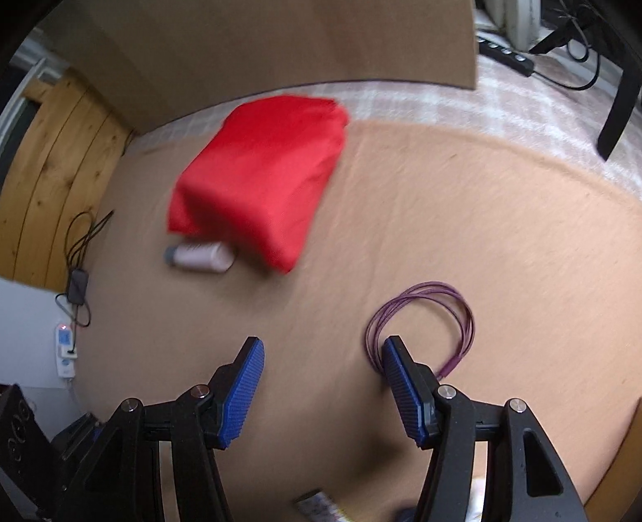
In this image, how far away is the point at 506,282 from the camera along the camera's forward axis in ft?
0.342

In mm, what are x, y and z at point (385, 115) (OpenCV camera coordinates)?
(46, -105, 158)

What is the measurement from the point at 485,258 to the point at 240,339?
0.156 m

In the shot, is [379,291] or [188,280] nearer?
[379,291]

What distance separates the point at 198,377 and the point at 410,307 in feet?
0.526

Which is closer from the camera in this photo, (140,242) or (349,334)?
(349,334)

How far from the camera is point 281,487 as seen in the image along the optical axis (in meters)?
0.118

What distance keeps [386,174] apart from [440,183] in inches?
1.30

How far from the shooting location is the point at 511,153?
11.6 cm

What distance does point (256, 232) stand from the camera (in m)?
0.127

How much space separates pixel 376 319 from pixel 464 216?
73mm

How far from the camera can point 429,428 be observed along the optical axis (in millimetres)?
58

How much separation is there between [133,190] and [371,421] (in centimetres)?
42.0

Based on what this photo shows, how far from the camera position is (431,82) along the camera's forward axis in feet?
0.499

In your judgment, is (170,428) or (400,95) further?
(400,95)

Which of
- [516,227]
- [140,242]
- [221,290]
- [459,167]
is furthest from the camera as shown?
[140,242]

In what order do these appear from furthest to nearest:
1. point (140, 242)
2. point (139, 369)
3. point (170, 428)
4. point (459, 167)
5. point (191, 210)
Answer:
point (140, 242) > point (139, 369) > point (191, 210) > point (459, 167) > point (170, 428)

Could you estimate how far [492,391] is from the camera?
0.093 meters

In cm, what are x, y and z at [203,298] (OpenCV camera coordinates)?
(-9.1, 2.8, 18.0)

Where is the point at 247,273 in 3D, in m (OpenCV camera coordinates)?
(-0.050, 0.008, 0.168)

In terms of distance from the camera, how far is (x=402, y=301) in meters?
0.124

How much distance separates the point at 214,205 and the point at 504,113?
0.677 ft

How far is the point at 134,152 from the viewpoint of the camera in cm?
36.3
